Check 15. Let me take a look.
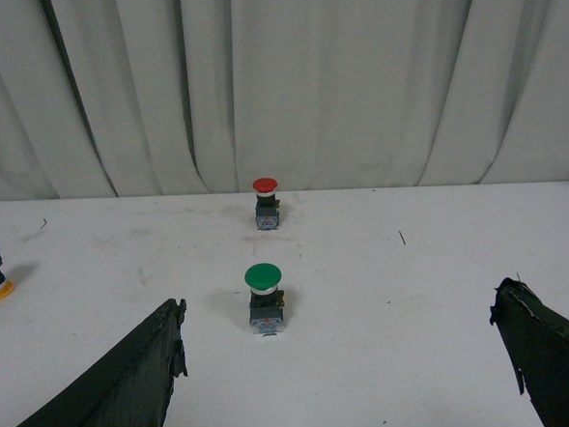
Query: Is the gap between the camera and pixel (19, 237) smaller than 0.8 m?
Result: yes
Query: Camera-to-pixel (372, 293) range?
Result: about 0.48 m
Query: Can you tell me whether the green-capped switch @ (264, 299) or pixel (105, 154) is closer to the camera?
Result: the green-capped switch @ (264, 299)
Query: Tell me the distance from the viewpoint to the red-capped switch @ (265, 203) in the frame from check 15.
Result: about 0.59 m
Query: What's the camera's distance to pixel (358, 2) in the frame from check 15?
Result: about 0.53 m
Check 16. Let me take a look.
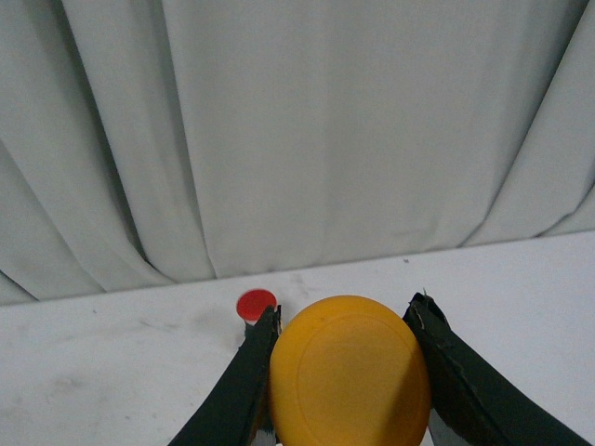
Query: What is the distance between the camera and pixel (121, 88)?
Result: about 0.29 m
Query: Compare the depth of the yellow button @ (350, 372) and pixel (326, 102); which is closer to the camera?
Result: the yellow button @ (350, 372)
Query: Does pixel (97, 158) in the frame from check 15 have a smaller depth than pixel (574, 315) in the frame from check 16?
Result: no
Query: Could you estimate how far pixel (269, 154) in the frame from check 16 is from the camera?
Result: about 0.35 m
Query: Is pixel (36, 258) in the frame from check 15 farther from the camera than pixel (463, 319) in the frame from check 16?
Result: yes
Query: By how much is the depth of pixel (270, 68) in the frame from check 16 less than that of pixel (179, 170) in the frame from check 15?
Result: 0.38 m
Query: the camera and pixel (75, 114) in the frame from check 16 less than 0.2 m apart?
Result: no
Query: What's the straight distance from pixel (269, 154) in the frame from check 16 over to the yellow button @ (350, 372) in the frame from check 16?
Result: about 0.30 m
